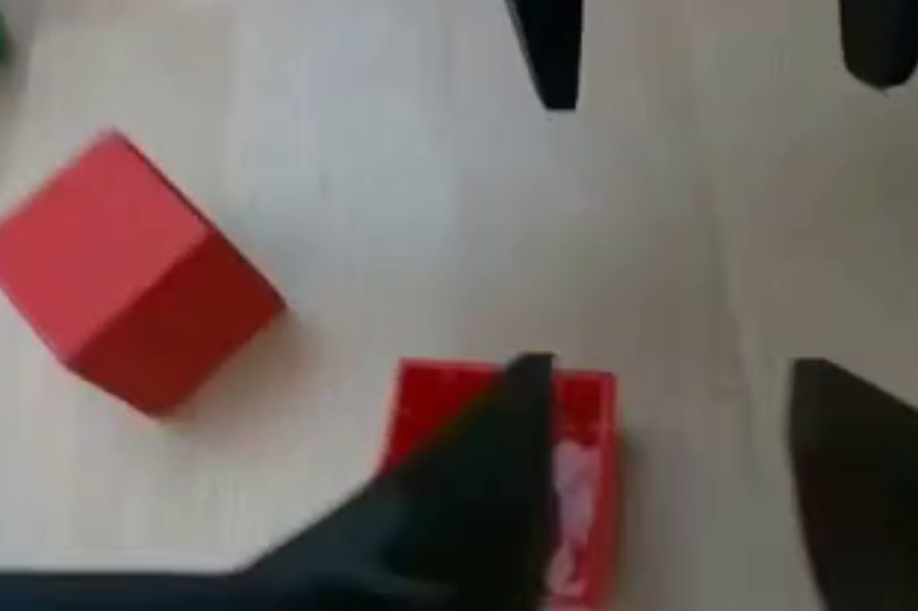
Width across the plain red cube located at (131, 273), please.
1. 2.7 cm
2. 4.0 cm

2

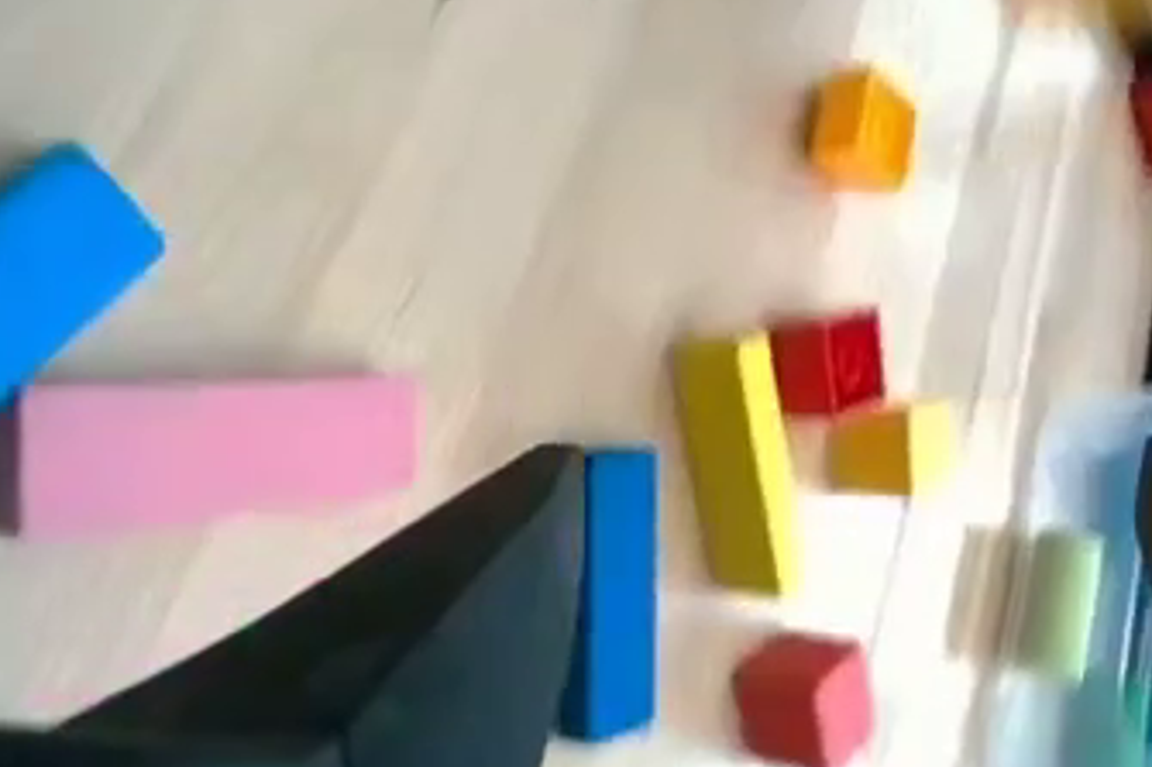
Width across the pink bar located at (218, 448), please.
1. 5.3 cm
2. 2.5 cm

2

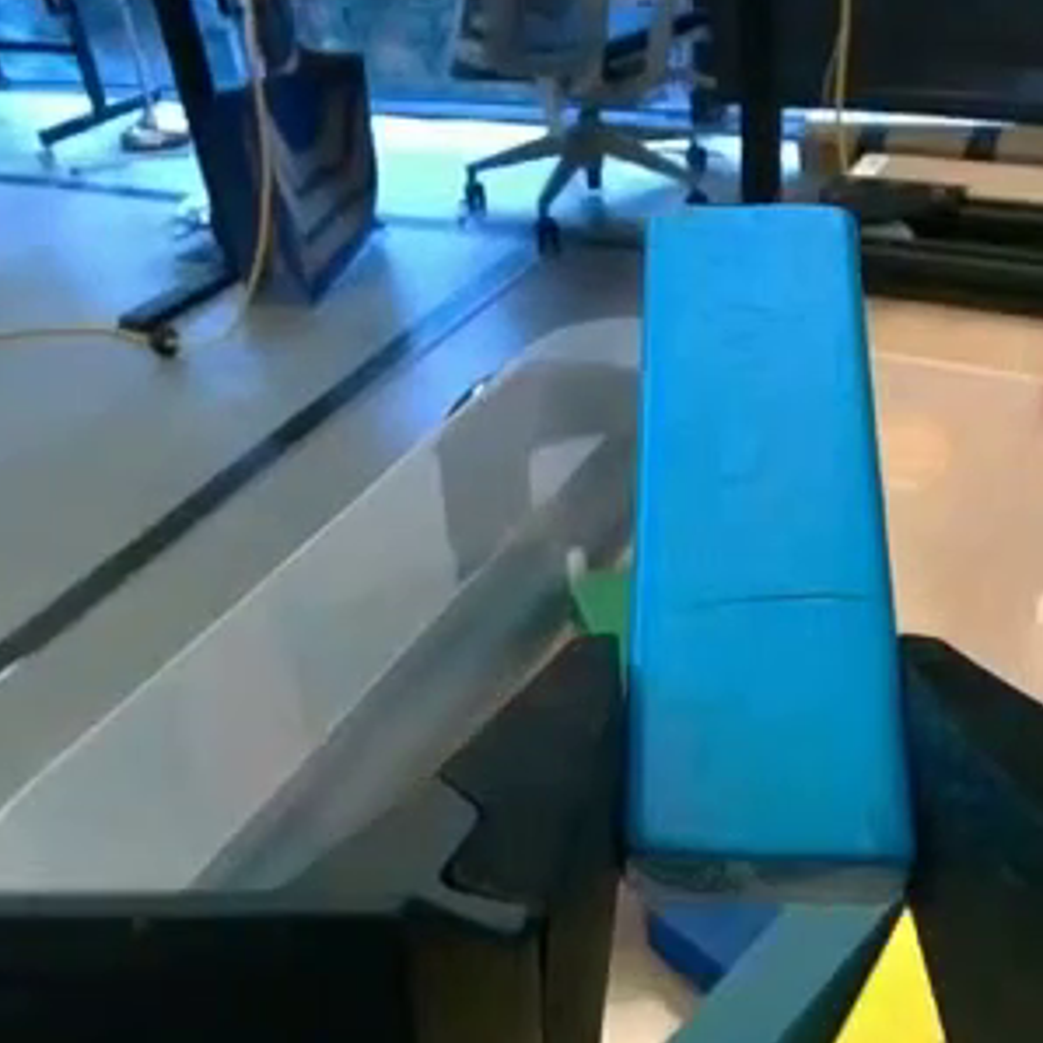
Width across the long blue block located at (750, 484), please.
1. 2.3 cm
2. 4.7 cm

1

